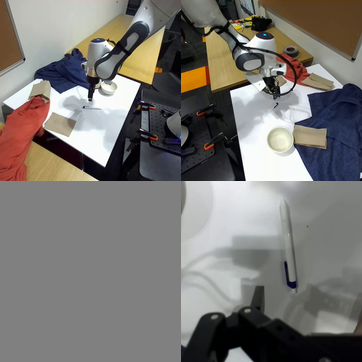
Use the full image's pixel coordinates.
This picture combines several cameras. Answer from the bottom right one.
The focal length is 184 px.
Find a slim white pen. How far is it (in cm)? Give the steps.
Position in the image: (288, 243)
Opposite edges: (283, 199), (292, 292)
Span in pixels = sqrt((292 - 283)^2 + (292 - 199)^2) = 93 px
True span: about 14.3 cm
Depth = focal length * true span / span in pixels = 184 * 14.3 / 93 = 28.3 cm
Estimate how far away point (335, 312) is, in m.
0.327
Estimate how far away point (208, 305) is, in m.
0.304
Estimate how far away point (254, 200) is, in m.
0.255
